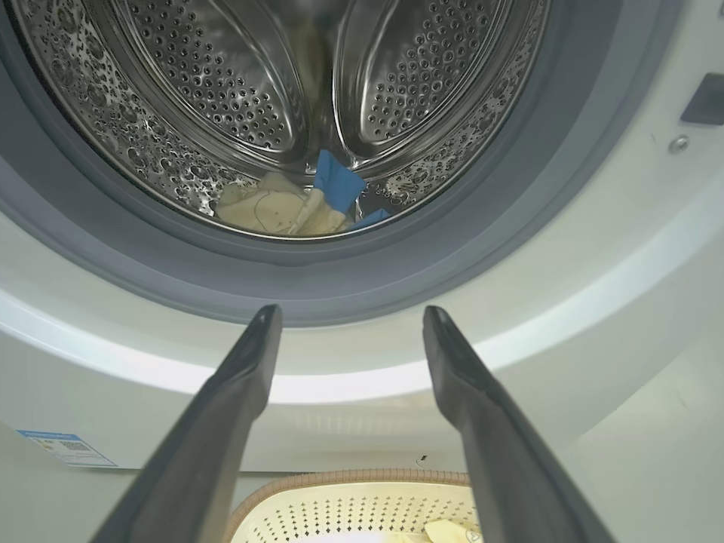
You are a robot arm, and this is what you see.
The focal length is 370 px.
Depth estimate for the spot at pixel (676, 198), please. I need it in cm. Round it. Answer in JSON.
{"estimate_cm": 19}
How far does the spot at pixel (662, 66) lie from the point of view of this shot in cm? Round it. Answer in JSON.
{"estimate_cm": 14}
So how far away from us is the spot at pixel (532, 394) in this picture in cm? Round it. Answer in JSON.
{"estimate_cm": 31}
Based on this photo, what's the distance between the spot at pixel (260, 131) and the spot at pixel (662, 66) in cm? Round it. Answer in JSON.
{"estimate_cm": 47}
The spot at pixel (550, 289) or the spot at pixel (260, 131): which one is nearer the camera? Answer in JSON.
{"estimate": "spot at pixel (550, 289)"}
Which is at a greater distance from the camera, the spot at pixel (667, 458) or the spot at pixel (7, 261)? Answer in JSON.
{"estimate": "spot at pixel (667, 458)"}
